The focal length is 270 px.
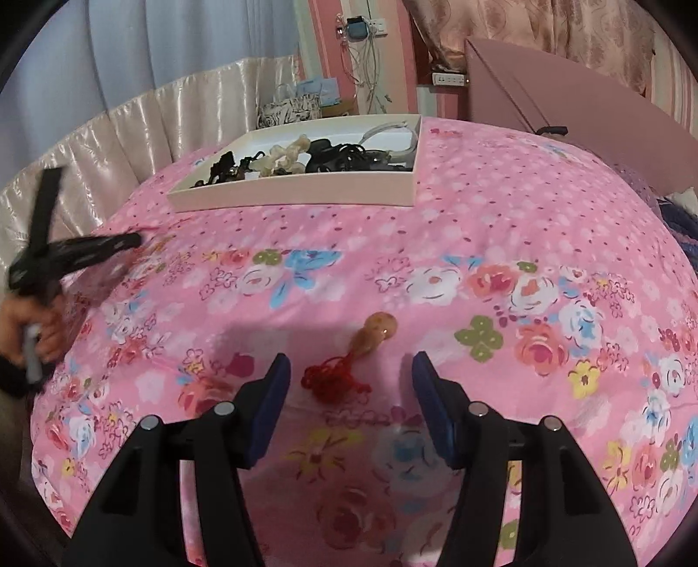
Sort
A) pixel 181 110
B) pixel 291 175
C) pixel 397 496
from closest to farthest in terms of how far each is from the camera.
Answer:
1. pixel 397 496
2. pixel 291 175
3. pixel 181 110

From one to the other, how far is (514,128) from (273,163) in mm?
1134

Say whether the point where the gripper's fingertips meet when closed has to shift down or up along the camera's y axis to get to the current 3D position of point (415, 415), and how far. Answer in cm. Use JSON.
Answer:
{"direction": "down", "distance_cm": 2.2}

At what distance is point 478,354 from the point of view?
12.4cm

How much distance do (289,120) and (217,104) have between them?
28.2 cm

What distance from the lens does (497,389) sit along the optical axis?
0.109 m

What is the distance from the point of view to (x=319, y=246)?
205 mm

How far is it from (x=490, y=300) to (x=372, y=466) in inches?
4.42

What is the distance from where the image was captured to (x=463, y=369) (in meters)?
0.120

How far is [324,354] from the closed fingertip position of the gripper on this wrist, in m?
0.017

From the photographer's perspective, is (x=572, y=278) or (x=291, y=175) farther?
(x=291, y=175)

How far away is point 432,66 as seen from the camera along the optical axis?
0.851m

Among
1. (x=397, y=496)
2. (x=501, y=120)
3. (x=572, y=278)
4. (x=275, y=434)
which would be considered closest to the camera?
(x=397, y=496)

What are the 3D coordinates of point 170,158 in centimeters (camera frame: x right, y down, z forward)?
(-49.9, -35.9, 56.8)

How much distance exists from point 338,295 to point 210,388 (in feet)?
0.315

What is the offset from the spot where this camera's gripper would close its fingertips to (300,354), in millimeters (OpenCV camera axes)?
(-27, 0, 12)

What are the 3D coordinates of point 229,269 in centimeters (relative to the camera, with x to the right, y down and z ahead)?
(-9.6, -1.4, 20.2)

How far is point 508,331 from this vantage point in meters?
0.129

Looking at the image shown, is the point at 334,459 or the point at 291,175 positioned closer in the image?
the point at 334,459

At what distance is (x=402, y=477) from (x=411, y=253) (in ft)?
0.463

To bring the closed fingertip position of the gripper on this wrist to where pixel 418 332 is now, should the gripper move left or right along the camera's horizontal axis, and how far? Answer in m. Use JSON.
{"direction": "right", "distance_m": 0.036}

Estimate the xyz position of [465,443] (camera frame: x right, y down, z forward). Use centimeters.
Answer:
(3.4, 4.5, 6.3)

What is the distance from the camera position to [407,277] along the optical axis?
169 mm

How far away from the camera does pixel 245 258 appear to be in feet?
0.685

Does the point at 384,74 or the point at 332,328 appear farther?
the point at 384,74

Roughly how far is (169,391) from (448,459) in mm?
155

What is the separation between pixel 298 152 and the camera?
246 mm
